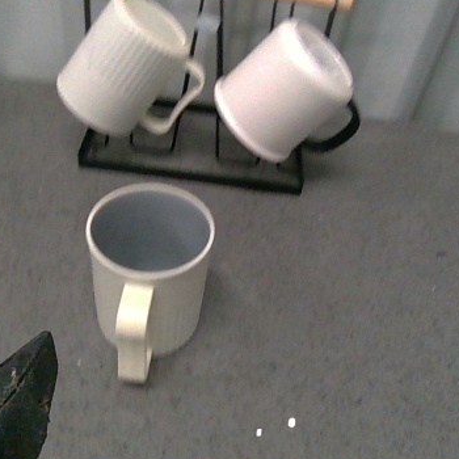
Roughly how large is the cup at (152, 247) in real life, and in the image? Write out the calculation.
Real size: about 12.0 cm
Edges: (143, 183), (167, 353)
Size in the image = sqrt((167 - 143)^2 + (353 - 183)^2) = 172 px
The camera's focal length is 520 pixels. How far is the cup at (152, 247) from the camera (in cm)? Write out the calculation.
Distance from the camera = focal length * real size / size in the image = 520 * 12.0 / 172 = 36.3 cm
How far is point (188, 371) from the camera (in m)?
0.37
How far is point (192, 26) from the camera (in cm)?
50.0
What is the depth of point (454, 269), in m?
0.47
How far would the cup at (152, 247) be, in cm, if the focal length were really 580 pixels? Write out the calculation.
Distance from the camera = focal length * real size / size in the image = 580 * 12.0 / 172 = 40.5 cm
